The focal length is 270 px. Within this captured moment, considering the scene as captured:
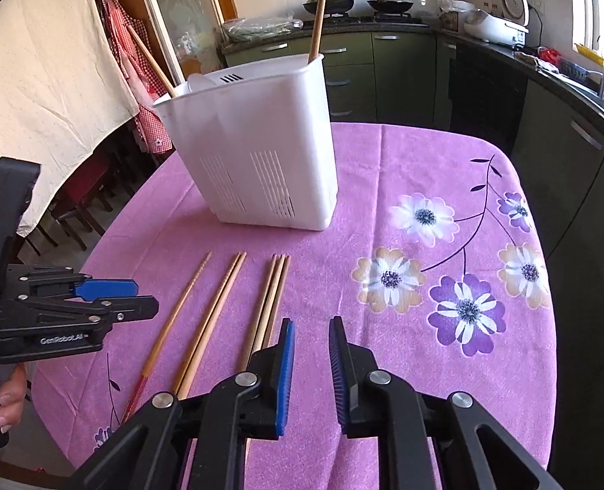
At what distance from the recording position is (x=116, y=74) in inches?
30.61

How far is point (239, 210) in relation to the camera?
276mm

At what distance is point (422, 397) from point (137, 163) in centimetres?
251.5

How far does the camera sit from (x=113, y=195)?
200.1 cm

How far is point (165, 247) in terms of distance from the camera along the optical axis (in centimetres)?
30.1

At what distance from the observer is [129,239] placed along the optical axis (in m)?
0.33

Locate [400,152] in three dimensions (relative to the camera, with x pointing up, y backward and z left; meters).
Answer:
(0.127, -0.334, -0.133)

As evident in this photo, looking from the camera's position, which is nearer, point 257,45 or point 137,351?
point 137,351

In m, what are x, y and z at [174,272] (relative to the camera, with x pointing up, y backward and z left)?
(-0.028, -0.272, 0.140)

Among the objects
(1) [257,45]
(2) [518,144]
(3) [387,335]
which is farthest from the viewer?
(1) [257,45]

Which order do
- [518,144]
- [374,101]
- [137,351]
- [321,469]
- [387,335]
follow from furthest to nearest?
[374,101], [518,144], [137,351], [387,335], [321,469]

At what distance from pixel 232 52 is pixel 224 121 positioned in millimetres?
1593

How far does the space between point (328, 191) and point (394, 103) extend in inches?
65.49

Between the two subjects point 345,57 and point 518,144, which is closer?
point 518,144

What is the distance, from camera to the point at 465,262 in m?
0.21

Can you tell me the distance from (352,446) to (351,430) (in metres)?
0.11

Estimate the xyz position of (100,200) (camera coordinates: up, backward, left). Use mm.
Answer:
(416, -1839, 1741)

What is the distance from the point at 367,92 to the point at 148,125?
1.28 metres

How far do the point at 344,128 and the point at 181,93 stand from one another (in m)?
0.26

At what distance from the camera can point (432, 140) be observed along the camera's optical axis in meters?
0.35

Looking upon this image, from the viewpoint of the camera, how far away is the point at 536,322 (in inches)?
6.26

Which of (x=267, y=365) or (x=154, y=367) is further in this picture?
(x=154, y=367)

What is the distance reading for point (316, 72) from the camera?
0.16 m
